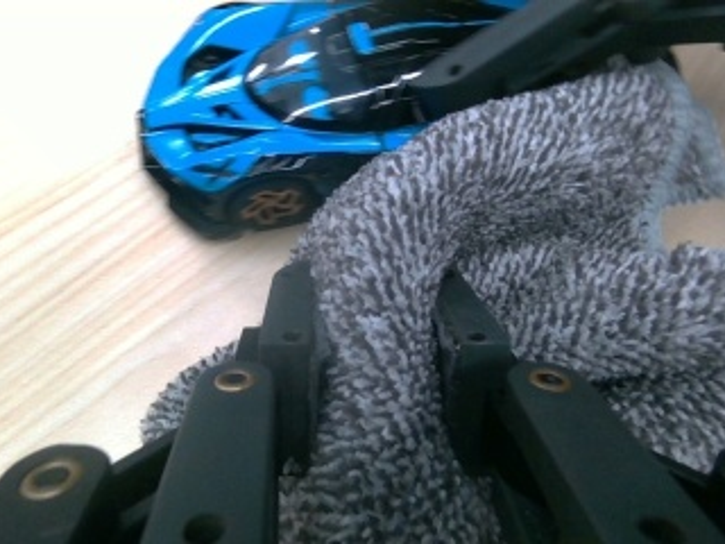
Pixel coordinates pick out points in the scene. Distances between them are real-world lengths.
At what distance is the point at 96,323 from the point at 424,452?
0.093 metres

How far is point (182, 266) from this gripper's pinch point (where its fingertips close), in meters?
0.053

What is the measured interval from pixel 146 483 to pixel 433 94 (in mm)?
97

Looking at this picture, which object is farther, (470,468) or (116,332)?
(116,332)

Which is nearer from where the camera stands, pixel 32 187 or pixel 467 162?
pixel 467 162

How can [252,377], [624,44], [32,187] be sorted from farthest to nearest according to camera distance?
[32,187] → [624,44] → [252,377]

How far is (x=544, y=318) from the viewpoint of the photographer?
90 mm

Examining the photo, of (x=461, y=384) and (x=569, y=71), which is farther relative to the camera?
(x=569, y=71)

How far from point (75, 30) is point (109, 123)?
0.152 feet

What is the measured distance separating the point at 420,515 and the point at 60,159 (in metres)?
0.139

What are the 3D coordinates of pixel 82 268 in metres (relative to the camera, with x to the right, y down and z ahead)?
(-0.076, -0.001, 0.126)

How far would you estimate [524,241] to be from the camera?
0.316 feet

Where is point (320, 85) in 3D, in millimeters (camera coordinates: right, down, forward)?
(-11, -50, 130)

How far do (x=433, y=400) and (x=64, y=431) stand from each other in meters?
0.089

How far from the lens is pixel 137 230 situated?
133mm

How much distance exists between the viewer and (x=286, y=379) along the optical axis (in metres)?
0.071

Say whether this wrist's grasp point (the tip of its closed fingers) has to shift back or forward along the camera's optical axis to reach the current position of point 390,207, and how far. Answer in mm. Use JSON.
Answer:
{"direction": "back", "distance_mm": 30}

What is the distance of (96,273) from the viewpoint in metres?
0.126

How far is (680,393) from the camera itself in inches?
3.36

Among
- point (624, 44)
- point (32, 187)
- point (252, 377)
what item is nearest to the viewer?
point (252, 377)

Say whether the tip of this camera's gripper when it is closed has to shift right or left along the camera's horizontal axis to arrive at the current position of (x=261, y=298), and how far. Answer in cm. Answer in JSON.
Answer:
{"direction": "left", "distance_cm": 2.7}

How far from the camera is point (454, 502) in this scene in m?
0.072

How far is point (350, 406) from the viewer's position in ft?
0.235

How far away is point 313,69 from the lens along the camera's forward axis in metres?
0.132

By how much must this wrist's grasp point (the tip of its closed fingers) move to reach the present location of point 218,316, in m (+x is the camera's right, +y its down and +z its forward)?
(-0.038, 0.005, 0.014)

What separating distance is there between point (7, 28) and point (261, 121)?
0.113 metres

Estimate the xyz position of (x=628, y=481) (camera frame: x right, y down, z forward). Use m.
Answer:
(0.027, 0.022, 0.053)
